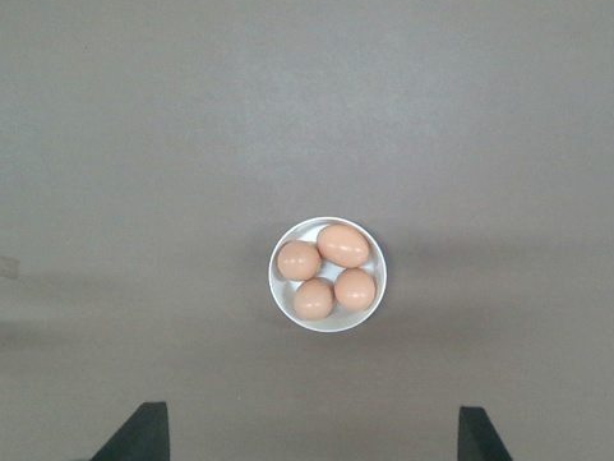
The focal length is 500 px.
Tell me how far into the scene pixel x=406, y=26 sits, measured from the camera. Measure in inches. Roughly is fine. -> Approx. 20 inches.
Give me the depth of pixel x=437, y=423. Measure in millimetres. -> Approx. 557 millimetres.
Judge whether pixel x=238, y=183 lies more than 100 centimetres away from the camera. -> No.
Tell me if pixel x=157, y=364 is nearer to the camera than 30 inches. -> Yes.
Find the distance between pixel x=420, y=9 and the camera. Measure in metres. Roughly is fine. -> Approx. 0.50 metres.
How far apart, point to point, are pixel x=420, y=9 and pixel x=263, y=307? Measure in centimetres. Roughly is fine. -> Approx. 36 centimetres.
